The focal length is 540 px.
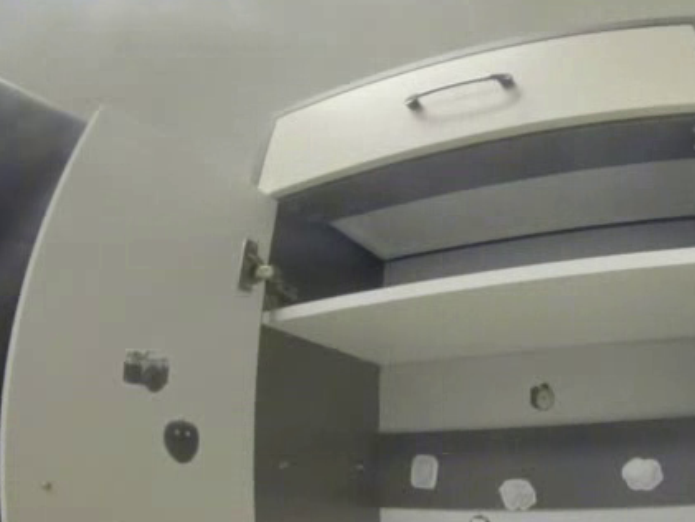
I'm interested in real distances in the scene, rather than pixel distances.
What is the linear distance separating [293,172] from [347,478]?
1.402 feet

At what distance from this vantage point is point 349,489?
615mm

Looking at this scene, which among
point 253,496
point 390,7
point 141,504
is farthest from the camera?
point 390,7

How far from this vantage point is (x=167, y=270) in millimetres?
455

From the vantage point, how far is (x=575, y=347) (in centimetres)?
61.3

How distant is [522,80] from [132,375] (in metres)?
0.464

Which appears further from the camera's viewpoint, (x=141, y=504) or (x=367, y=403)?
(x=367, y=403)

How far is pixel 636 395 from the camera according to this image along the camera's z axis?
542 mm

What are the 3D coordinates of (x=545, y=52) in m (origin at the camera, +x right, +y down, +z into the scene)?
(0.184, -0.265, 0.500)

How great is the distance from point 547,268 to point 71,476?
0.398 metres

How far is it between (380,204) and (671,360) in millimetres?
411

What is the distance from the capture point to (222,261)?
1.703 ft

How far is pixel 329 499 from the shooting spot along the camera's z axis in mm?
576

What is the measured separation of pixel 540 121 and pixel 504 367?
37.7 cm

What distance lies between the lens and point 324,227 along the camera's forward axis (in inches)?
27.95

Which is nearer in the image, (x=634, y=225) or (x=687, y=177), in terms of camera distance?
(x=687, y=177)

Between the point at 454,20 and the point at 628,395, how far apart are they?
0.738 m

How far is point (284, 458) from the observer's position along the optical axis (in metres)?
0.531

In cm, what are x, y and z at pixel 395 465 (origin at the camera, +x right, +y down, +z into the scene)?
(5.9, 32.0, 68.2)

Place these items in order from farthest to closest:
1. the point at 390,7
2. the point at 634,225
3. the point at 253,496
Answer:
the point at 390,7 > the point at 634,225 > the point at 253,496

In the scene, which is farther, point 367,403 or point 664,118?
point 367,403

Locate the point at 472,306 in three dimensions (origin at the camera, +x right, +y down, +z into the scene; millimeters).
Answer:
(116, 47, 476)

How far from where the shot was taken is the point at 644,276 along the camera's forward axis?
36.4cm
